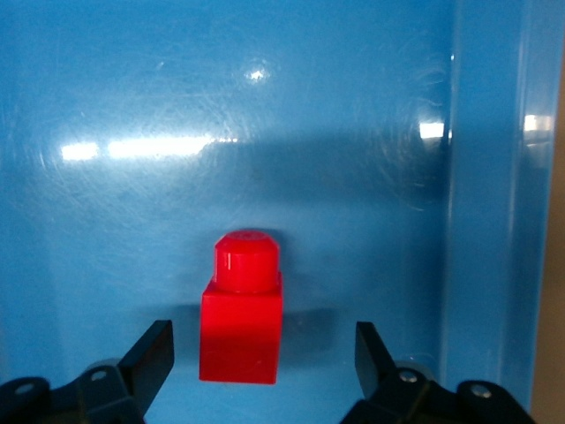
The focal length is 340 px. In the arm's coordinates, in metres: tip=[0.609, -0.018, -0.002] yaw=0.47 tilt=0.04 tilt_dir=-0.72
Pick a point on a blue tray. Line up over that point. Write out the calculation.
Blue tray: at (375, 132)
Spot straight below the gripper: (263, 345)
Error right in the image ≈ 0.052 m
Error up in the image ≈ 0.098 m
Image right, in the arm's axes = (cos(yaw), sin(yaw)) = (cos(0.47), sin(0.47)) = (0.892, 0.453)
Image up, in the arm's axes = (-sin(yaw), cos(yaw)) = (-0.453, 0.892)
Move = error right · image right + error up · image up = 0.052 · (0.892, 0.453) + 0.098 · (-0.453, 0.892) = (0.002, 0.111) m
Target = tip + move = (0.609, -0.018) + (0.002, 0.111) = (0.611, 0.093) m
Distance to move = √(0.002² + 0.111²) = 0.111 m
Lined up to begin with (within 0.02 m)? 0.111 ≥ 0.02, so no
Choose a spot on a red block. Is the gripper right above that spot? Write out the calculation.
Red block: at (242, 298)
Spot straight below the gripper: (263, 345)
Error right in the image ≈ -0.005 m
Error up in the image ≈ 0.036 m
Image right, in the arm's axes = (cos(yaw), sin(yaw)) = (cos(0.47), sin(0.47)) = (0.892, 0.453)
Image up, in the arm's axes = (-sin(yaw), cos(yaw)) = (-0.453, 0.892)
Move = error right · image right + error up · image up = -0.005 · (0.892, 0.453) + 0.036 · (-0.453, 0.892) = (-0.021, 0.030) m
Target = tip + move = (0.609, -0.018) + (-0.021, 0.030) = (0.588, 0.012) m
Distance to move = √((-0.021)² + 0.030²) = 0.037 m
Lined up (within 0.02 m)? 0.037 ≥ 0.02, so no
